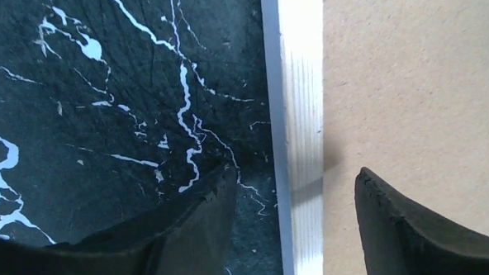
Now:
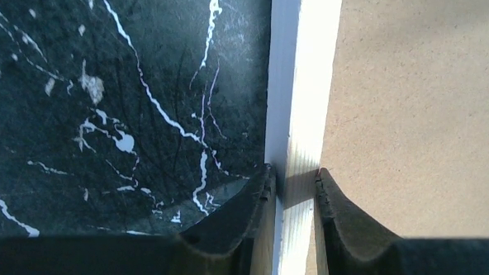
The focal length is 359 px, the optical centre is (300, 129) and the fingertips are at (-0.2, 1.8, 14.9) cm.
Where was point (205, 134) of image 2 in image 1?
[181, 42]
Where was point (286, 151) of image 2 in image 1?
[279, 53]
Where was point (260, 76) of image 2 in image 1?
out of view
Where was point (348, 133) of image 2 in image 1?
[362, 38]
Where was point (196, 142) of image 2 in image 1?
[171, 52]
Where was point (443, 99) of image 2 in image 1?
[479, 1]
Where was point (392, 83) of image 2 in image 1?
out of view
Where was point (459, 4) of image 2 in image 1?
out of view
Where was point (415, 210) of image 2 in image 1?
[456, 148]
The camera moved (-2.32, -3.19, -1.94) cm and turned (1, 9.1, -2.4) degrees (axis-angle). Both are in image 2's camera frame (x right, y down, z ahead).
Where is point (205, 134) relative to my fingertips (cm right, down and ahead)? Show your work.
In image 1: (181, 42)
Lens distortion: small
Without the rotation = (181, 42) rotated by (-1, -9.1, 2.4) degrees = (118, 36)
Disparity in y = 36 − 134 = -98 px
Pixels from centre = 36 − 129 = -93 px
Depth = (focal length × move down − pixels from centre × move ahead) / disparity = (359 × (-3.19) − (-93) × (-1.94)) / (-98) = (-1145.21 − 180.42) / (-98) = -1325.63 / (-98) = 13.5 cm
Right of the camera = (x − centre x) × depth / focal length = (205 − 300) × 13.5 / 359 = -3.6 cm
Down from the camera = (y − centre y) × depth / focal length = (134 − 129) × 13.5 / 359 = 0.2 cm
From the fingertips = (right, down, depth) − fingertips = (-3.6, 0.2, 13.5) − (-0.2, 1.8, 14.9) = (-3.4, -1.6, -1.4) cm
Between the fingers? no
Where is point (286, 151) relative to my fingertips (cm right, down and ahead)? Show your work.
In image 1: (279, 53)
Lens distortion: small
Without the rotation = (279, 53) rotated by (-1, -9.1, 2.4) degrees = (224, 56)
Disparity in y = 56 − 151 = -95 px
Pixels from centre = 56 − 129 = -73 px
Depth = (focal length × move down − pixels from centre × move ahead) / disparity = (359 × (-3.19) − (-73) × (-1.94)) / (-95) = (-1145.21 − 141.62) / (-95) = -1286.83 / (-95) = 13.5 cm
Right of the camera = (x − centre x) × depth / focal length = (286 − 300) × 13.5 / 359 = -0.5 cm
Down from the camera = (y − centre y) × depth / focal length = (151 − 129) × 13.5 / 359 = 0.8 cm
From the fingertips = (right, down, depth) − fingertips = (-0.5, 0.8, 13.5) − (-0.2, 1.8, 14.9) = (-0.3, -1.0, -1.4) cm
Between the fingers? maybe
